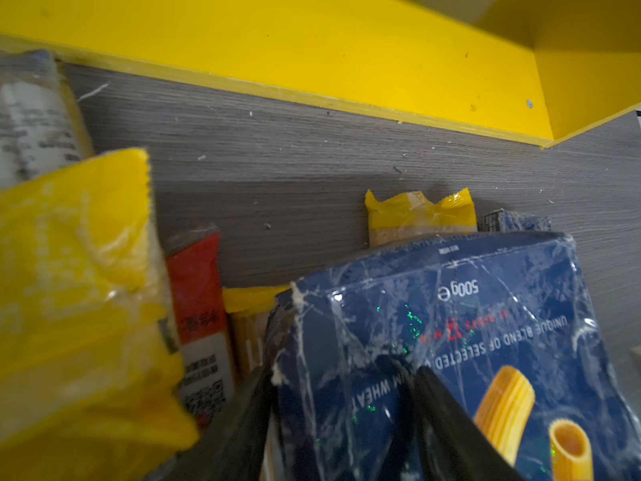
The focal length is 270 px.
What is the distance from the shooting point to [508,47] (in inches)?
10.44

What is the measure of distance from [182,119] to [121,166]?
10.0 cm

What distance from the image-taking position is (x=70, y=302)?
0.224 ft

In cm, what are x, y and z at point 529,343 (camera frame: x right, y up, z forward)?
(8.9, -4.1, 10.9)

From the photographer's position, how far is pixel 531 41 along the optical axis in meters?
0.282

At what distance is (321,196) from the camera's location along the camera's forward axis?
0.184m

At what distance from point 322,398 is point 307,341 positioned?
15 mm

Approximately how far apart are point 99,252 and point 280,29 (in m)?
0.174

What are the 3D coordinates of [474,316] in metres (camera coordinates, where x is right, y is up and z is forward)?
(0.061, -0.028, 0.102)

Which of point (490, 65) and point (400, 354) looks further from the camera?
point (490, 65)

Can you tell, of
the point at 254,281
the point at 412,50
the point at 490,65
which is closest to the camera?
the point at 254,281

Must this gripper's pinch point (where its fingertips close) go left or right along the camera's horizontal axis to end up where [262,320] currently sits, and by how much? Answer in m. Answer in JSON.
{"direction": "left", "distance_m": 0.035}

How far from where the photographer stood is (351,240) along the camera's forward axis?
0.614 feet

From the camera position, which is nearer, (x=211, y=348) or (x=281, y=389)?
(x=281, y=389)

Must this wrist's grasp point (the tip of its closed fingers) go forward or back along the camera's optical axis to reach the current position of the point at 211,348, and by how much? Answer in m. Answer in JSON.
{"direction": "forward", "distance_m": 0.031}

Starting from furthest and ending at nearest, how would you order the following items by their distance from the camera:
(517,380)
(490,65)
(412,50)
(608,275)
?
(608,275) → (490,65) → (412,50) → (517,380)

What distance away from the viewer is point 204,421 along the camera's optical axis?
0.120m

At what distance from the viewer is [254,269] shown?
0.535 feet

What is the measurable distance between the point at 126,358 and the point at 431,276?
0.094 m

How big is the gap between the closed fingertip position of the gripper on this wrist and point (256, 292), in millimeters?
70

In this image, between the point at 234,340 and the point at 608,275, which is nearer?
the point at 234,340

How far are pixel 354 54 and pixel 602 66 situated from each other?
242 millimetres

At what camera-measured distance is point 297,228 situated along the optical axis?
0.175m

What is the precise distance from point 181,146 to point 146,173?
3.44 inches

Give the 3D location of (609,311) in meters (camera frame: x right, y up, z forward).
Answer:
(0.320, -0.074, 0.275)

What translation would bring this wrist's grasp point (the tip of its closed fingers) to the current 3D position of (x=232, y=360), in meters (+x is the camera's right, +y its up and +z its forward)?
(-0.048, -0.007, 0.040)

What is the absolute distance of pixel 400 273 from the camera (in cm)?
9.3
